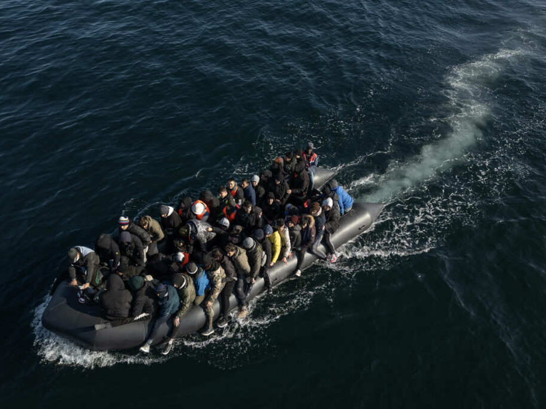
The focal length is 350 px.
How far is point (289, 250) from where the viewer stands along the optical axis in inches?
475

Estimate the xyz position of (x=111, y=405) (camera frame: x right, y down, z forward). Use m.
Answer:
(-4.66, 5.80, 9.98)

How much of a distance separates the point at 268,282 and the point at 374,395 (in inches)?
184

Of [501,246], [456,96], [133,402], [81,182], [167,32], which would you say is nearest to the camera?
[133,402]

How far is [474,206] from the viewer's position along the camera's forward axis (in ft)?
51.0

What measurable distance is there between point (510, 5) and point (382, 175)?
30.1 meters

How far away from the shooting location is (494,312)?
12032 mm

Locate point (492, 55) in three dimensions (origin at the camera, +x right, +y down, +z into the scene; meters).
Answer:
(16.31, -11.10, 25.74)

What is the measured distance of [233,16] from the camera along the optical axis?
29668 millimetres

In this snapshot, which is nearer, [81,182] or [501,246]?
[501,246]

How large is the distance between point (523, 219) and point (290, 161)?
10.4m

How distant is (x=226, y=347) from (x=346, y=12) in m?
30.5

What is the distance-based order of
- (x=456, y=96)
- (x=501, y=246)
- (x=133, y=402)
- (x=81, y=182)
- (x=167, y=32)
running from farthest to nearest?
1. (x=167, y=32)
2. (x=456, y=96)
3. (x=81, y=182)
4. (x=501, y=246)
5. (x=133, y=402)

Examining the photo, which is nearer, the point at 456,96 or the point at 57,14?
the point at 456,96

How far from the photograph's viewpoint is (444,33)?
2823 centimetres

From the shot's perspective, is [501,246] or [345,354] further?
[501,246]

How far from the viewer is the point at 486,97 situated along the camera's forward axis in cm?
2180

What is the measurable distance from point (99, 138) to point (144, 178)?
4387 millimetres

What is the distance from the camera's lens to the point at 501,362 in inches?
426

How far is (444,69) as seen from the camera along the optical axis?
79.1 ft

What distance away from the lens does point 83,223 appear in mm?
15155

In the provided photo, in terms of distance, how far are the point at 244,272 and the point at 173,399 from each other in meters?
4.16

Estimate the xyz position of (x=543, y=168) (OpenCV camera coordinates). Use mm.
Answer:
(13418, -1786, 17186)
